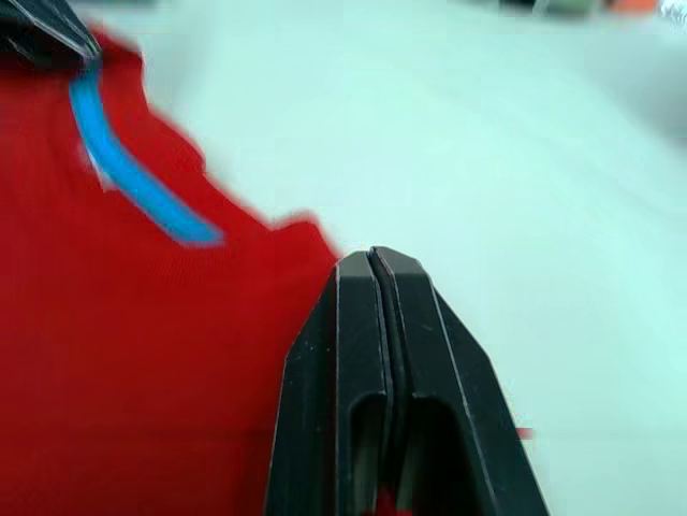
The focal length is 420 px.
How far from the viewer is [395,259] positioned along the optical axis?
8.2 cm

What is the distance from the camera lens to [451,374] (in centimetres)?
5.9

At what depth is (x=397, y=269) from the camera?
76mm

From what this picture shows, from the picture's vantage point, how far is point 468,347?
64 mm

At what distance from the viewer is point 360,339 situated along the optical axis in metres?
0.062

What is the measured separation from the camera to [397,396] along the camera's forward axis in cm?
5.7

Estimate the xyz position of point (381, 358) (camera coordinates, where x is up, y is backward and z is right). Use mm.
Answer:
(-15, -59, 5)

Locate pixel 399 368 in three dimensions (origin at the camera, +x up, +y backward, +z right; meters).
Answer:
(-0.016, -0.059, 0.008)

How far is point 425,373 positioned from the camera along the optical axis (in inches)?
2.28

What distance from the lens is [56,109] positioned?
15.3 centimetres

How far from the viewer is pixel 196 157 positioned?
154mm

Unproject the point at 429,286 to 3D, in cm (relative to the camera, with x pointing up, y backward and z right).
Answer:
(-0.5, -7.3, 1.5)
